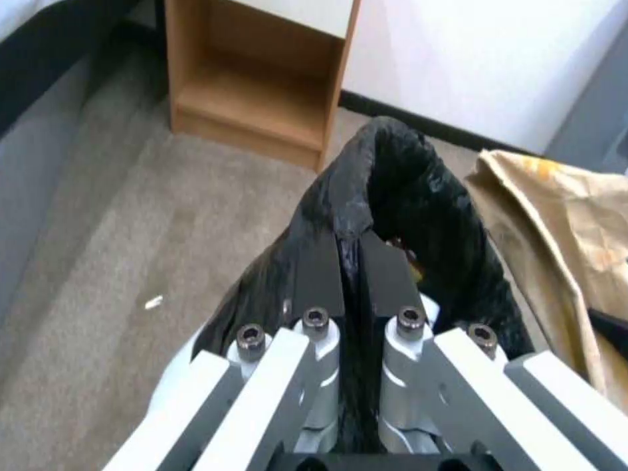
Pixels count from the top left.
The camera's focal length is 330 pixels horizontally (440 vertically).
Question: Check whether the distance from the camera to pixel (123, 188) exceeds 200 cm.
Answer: No

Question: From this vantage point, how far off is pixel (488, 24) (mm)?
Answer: About 976 mm from the camera.

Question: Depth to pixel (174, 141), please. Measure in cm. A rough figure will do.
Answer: Around 82 cm.

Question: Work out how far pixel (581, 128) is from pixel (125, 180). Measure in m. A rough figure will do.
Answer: My estimate is 1.32 m.

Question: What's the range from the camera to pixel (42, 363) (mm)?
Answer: 477 mm.

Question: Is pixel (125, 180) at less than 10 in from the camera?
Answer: No

